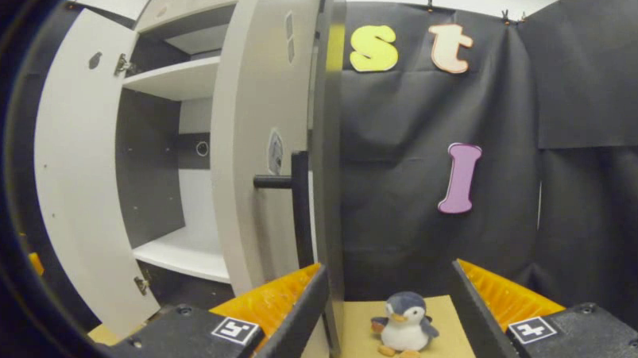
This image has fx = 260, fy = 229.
Can you tell how far the spot at pixel [495, 242] is from the camera, in centimetres?
82.3 cm
Range to the toy penguin at [404, 325], in centimetres?
54.6 cm
How far do you reckon the spot at pixel [545, 240] is from the toy penguin at [404, 325], in centimetres?
75.3 cm
Measure how far the spot at pixel [360, 127] and the spot at pixel [392, 263] are from each other. In centimetres, please.
60.7 cm
Which is the far one, the spot at pixel [233, 40] or the spot at pixel [496, 33]?
the spot at pixel [496, 33]
From this vantage point, how far off is the spot at pixel [381, 186], in centimetres?
90.5 cm
From where this photo was taken, how far away is the spot at pixel [360, 127], in centimetres?
89.8 cm
I want to know how far the spot at pixel [392, 263] is from the camera. In centimetres, please.
92.4 cm
